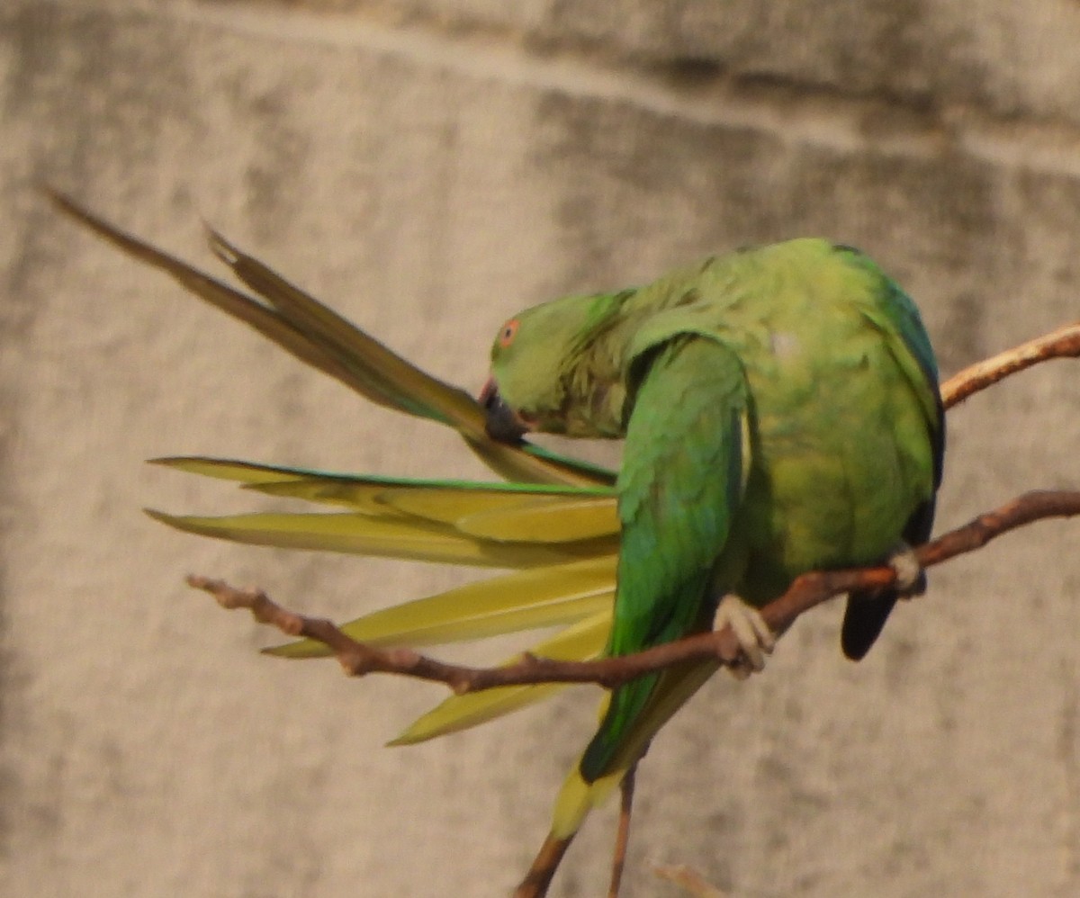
What is the distance between the camera and the green parrot near (693, 491), in inches? Format: JSON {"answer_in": 27.8}
Distance, pixel (175, 743) to pixel (671, 608), in inches? Format: JSON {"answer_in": 13.5}
Pixel (175, 743) vs pixel (671, 608), which is nearer the lens? Format: JSON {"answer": "pixel (671, 608)"}
How much distance lies between pixel (103, 67) and the green parrot near (693, 491), point to point, in inches? Format: JSON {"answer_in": 17.8}
What distance is pixel (103, 67) from the camera at, in inches? Format: JSON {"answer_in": 40.5}
